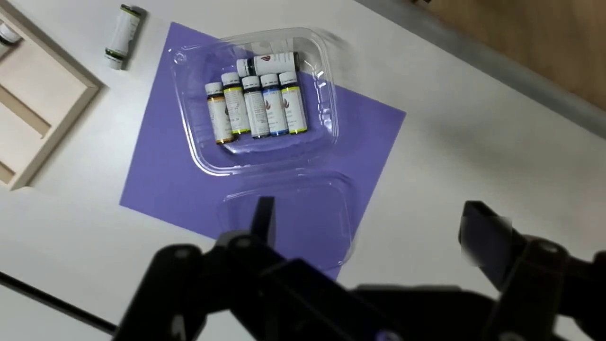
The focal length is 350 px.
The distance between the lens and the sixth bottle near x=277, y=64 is 43.6 centimeters.
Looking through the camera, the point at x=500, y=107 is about 47.1 centimeters away.
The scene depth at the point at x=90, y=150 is 48.0 centimeters.
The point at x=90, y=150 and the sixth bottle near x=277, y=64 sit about 28.5 centimeters from each other.
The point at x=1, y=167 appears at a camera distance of 47.1 centimeters.
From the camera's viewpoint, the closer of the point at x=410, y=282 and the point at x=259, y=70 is the point at x=259, y=70.
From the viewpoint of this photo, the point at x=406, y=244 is 50.2 centimeters away.
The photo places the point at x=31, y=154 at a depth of 45.1 centimeters.
